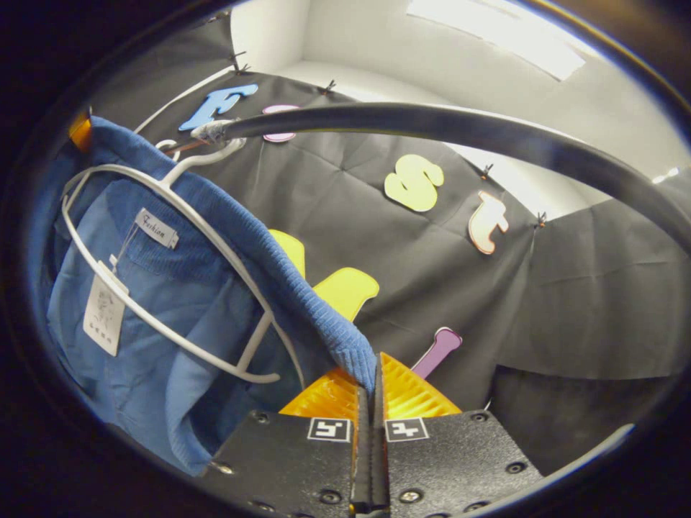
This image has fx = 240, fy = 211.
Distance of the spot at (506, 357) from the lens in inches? approximately 26.7 in
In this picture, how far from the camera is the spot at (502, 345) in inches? approximately 28.5 in
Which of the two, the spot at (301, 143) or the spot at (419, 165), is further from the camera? the spot at (419, 165)
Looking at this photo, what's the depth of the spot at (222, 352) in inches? approximately 5.6 in
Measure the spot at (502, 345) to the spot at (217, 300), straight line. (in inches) approximately 39.4 in
